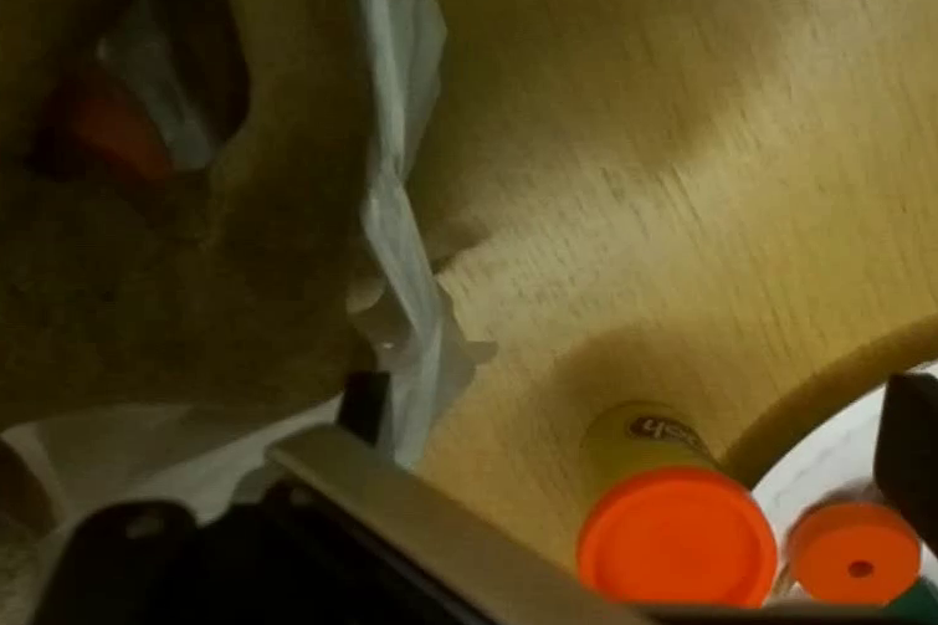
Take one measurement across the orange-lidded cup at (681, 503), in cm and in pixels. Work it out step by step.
Real size: about 4.2 cm
Edge pixels: (593, 500), (758, 507)
Apparent size = sqrt((758 - 593)^2 + (507 - 500)^2) = 165 px
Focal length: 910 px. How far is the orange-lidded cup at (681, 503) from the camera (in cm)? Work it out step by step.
Depth = focal length * real size / apparent size = 910 * 4.2 / 165 = 23.2 cm
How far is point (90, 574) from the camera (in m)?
0.092
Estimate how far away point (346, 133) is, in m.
0.144
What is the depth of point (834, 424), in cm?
27.0
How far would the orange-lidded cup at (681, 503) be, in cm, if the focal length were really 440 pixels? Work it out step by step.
Depth = focal length * real size / apparent size = 440 * 4.2 / 165 = 11.2 cm
